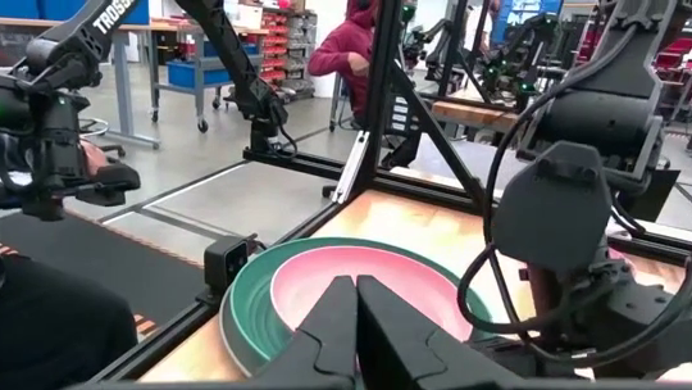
<question>how should the end effector move to reach the teal plate seen at (256,334), relative to itself
Round it. Use a full sentence.</question>
<answer>Getting the fingertips onto the teal plate seen at (256,334) requires moving 6 cm to the left, 16 cm down and 22 cm forward.</answer>
<question>Would you say the glowing pink-orange translucent plate seen at (303,277) is left or right of the gripper? Use a full sentence.</question>
<answer>In this image, the glowing pink-orange translucent plate seen at (303,277) sits on the gripper's left.</answer>
<question>Does the TCP fall short of the glowing pink-orange translucent plate seen at (303,277) after 50 cm along its heading?</question>
<answer>No.</answer>
